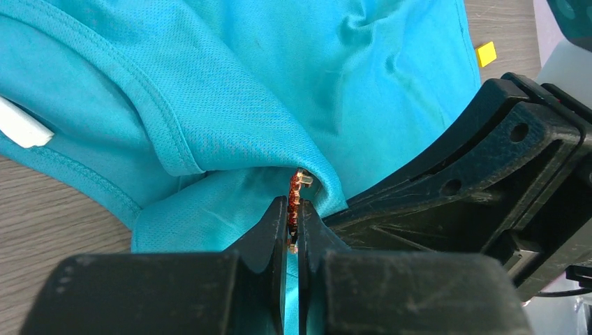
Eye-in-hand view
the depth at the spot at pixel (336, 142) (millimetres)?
255 mm
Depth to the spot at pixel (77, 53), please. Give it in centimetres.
13.1 cm
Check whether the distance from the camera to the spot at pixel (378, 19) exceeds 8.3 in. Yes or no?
yes
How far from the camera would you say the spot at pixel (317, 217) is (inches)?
4.6 in
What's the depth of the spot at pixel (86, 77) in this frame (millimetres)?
133 mm
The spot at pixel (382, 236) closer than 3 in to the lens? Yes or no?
no
